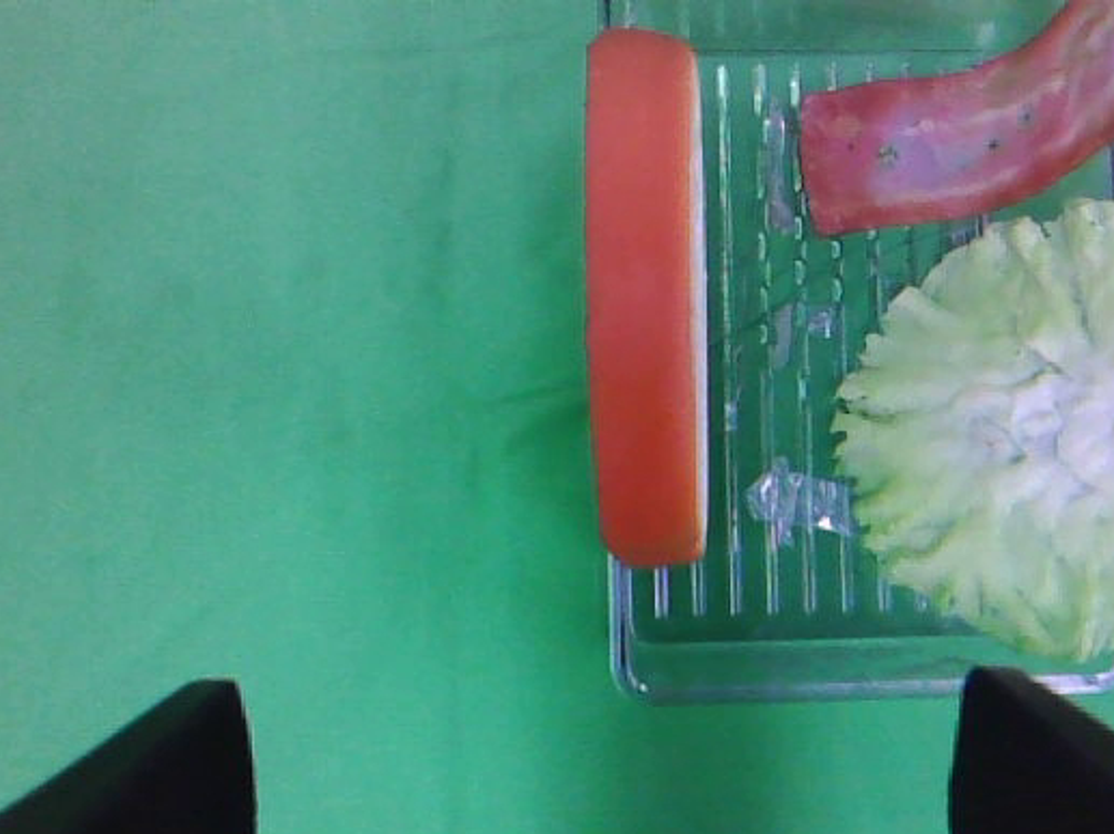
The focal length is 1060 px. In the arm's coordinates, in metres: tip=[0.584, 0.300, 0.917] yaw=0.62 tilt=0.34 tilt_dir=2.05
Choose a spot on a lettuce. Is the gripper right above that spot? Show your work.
Lettuce: pixel (1065, 429)
Where the gripper would land: (552, 564)
Gap right in the image ≈ 0.131 m
Gap up in the image ≈ 0.041 m
Image right, in the arm's axes = (cos(yaw), sin(yaw)) = (cos(0.62), sin(0.62)) = (0.814, 0.581)
Image up, in the arm's axes = (-sin(yaw), cos(yaw)) = (-0.581, 0.814)
Move = gap right · image right + gap up · image up = 0.131 · (0.814, 0.581) + 0.041 · (-0.581, 0.814) = (0.083, 0.109) m
New position = tip + move = (0.584, 0.300) + (0.083, 0.109) = (0.667, 0.409) m
Distance to move = √(0.083² + 0.109²) = 0.137 m
Lined up (within 0.02 m)? 0.137 ≥ 0.02, so no
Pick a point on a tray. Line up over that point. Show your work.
Tray: pixel (791, 615)
Where the gripper would land: (552, 564)
Gap right in the image ≈ 0.070 m
Gap up in the image ≈ -0.013 m
Image right, in the arm's axes = (cos(yaw), sin(yaw)) = (cos(0.62), sin(0.62)) = (0.814, 0.581)
Image up, in the arm's axes = (-sin(yaw), cos(yaw)) = (-0.581, 0.814)
Move = gap right · image right + gap up · image up = 0.070 · (0.814, 0.581) + (-0.013) · (-0.581, 0.814) = (0.065, 0.030) m
New position = tip + move = (0.584, 0.300) + (0.065, 0.030) = (0.649, 0.330) m
Distance to move = √(0.065² + 0.030²) = 0.072 m
Already lined up (within 0.02 m)? 0.072 ≥ 0.02, so no
